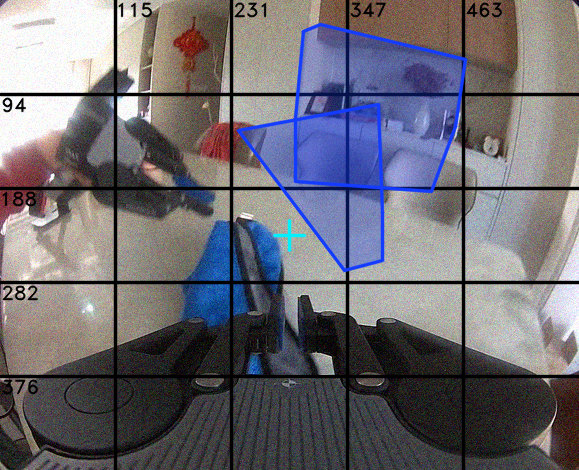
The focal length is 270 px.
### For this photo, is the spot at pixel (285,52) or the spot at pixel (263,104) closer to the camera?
the spot at pixel (285,52)

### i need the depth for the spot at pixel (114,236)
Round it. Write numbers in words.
forty-five centimetres

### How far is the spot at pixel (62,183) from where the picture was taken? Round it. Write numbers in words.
twenty-two centimetres

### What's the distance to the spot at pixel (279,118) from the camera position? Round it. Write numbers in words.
one hundred sixty-six centimetres

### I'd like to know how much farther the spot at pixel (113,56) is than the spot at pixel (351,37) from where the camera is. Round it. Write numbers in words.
one hundred sixty-six centimetres

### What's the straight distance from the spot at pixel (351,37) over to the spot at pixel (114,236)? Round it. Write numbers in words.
one hundred sixty-three centimetres

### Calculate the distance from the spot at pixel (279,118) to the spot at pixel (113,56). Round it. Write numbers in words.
three hundred seventy-seven centimetres

